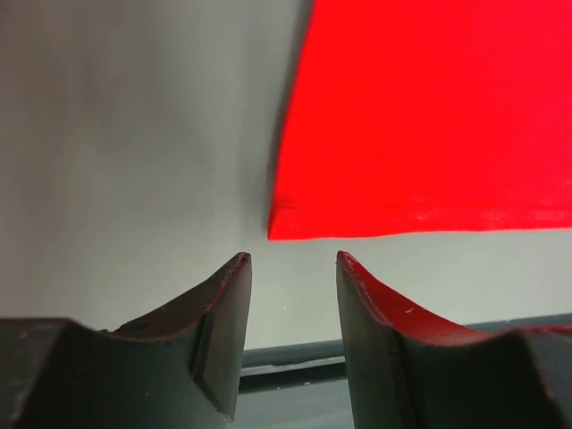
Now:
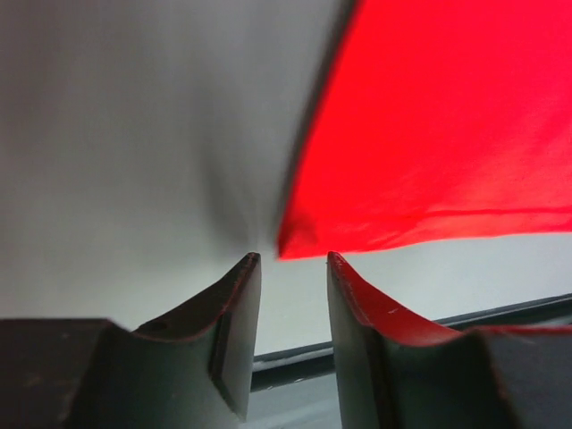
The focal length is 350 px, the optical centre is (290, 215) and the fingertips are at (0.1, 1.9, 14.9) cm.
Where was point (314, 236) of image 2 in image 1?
[299, 220]
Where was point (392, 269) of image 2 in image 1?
[381, 259]
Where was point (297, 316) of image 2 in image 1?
[296, 307]
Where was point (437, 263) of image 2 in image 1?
[427, 256]
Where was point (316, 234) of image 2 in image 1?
[302, 219]
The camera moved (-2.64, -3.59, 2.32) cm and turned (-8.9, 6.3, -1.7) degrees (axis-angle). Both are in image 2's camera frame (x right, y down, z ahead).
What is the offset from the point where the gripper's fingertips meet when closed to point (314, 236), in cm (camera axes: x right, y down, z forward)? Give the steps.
Same point in image 1: (299, 220)
Lens distortion: small
With the camera's turn undone = (299, 220) rotated by (8.9, -6.3, 1.7) degrees = (261, 165)
Parallax in y = 165 - 236 = -71 px
Pixels from centre = 165 - 215 = -50 px
Depth = (focal length * move down - pixels from centre * move ahead) / parallax = (350 * (-3.59) - (-50) * 2.32) / (-71) = (-1256.5 - (-116)) / (-71) = -1140.5 / (-71) = 16.1 cm
Right of the camera = (x - centre x) * depth / focal length = (314 - 290) * 16.1 / 350 = 1.1 cm
Down from the camera = (y - centre y) * depth / focal length = (236 - 215) * 16.1 / 350 = 1.0 cm
From the fingertips = (right, down, depth) - fingertips = (1.1, 1.0, 16.1) - (0.1, 1.9, 14.9) = (1.0, -0.9, 1.2) cm
Between the fingers? maybe
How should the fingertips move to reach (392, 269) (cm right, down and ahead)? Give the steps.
Same point in image 1: (381, 259)
Lens distortion: small
With the camera's turn undone = (381, 259) rotated by (8.9, -6.3, 1.7) degrees = (340, 206)
Parallax in y = 206 - 269 = -63 px
Pixels from centre = 206 - 215 = -9 px
Depth = (focal length * move down - pixels from centre * move ahead) / parallax = (350 * (-3.59) - (-9) * 2.32) / (-63) = (-1256.5 - (-20.88)) / (-63) = -1235.62 / (-63) = 19.6 cm
Right of the camera = (x - centre x) * depth / focal length = (392 - 290) * 19.6 / 350 = 5.7 cm
Down from the camera = (y - centre y) * depth / focal length = (269 - 215) * 19.6 / 350 = 3.0 cm
From the fingertips = (right, down, depth) - fingertips = (5.7, 3.0, 19.6) - (0.1, 1.9, 14.9) = (5.6, 1.1, 4.7) cm
Between the fingers? no
